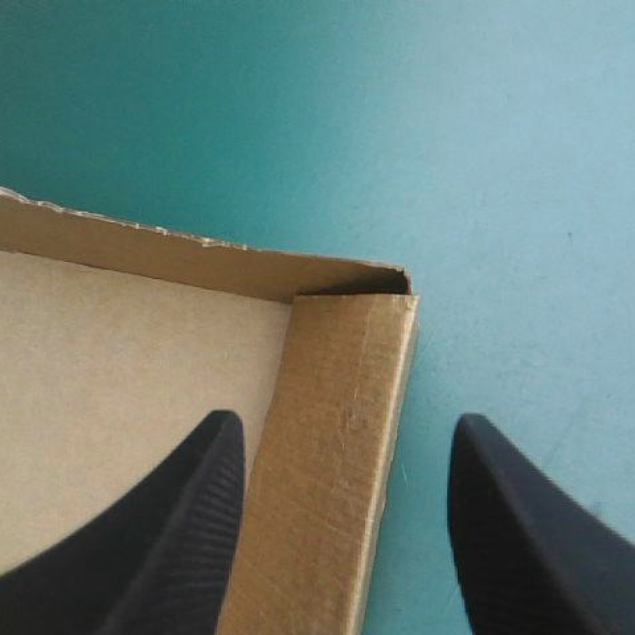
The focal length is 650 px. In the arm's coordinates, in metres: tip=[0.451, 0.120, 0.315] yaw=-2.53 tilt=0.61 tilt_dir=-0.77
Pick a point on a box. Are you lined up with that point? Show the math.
Box: pixel (117, 384)
Where the gripper would land, going straight down: (381, 452)
Gap right in the image: about -0.145 m
Gap up in the image: about 0.032 m
Image right, in the arm's axes = (cos(yaw), sin(yaw)) = (cos(-2.53), sin(-2.53)) = (-0.819, -0.574)
Image up, in the arm's axes = (-sin(yaw), cos(yaw)) = (0.574, -0.819)
Move = gap right * image right + gap up * image up = -0.145 * (-0.819, -0.574) + 0.032 * (0.574, -0.819) = (0.137, 0.057) m
Target = tip + move = (0.451, 0.120) + (0.137, 0.057) = (0.588, 0.177) m
Distance to move = sqrt(0.137^2 + 0.057^2) = 0.148 m
Lined up (within 0.02 m)? 0.148 >= 0.02, so no
